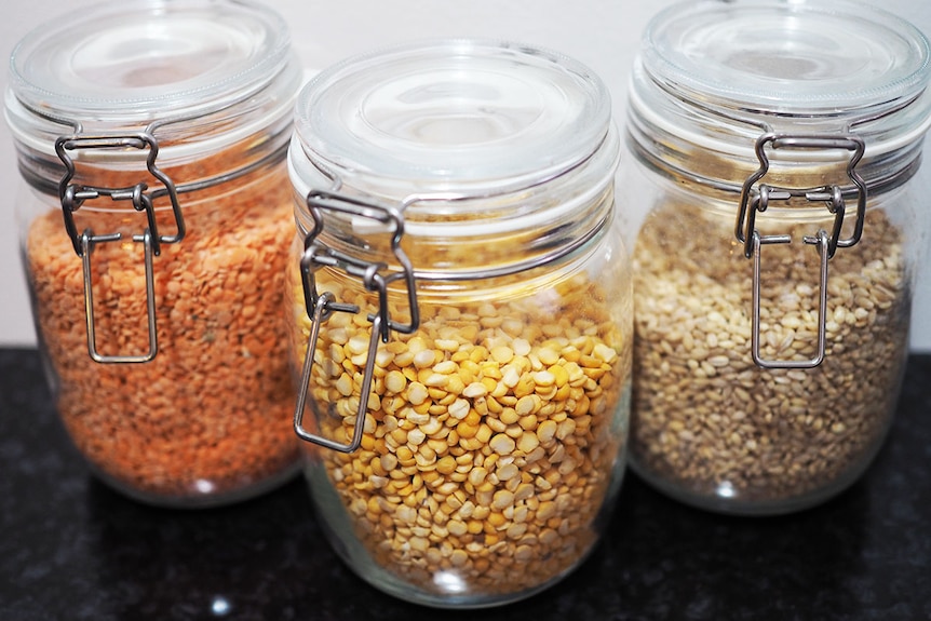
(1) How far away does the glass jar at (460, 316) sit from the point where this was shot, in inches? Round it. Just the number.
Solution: 19
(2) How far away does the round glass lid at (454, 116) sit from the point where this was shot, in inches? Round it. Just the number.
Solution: 20
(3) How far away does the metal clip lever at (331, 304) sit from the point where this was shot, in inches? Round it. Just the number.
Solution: 18
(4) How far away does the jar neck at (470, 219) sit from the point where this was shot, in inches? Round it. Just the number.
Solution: 18
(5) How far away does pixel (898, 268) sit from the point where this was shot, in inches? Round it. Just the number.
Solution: 21
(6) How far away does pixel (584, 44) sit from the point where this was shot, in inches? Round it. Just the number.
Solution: 23
